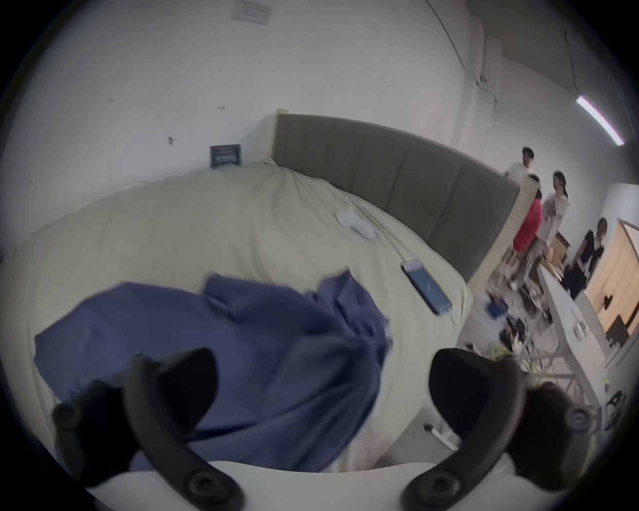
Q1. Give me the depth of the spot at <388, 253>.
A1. 46.2 centimetres

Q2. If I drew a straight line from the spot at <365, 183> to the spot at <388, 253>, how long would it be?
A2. 27.4 centimetres

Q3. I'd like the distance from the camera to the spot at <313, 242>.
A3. 43.4 centimetres

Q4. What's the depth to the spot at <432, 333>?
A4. 31.1 centimetres

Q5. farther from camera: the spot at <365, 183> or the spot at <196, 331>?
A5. the spot at <365, 183>

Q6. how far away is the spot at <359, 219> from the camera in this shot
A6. 52.0 centimetres

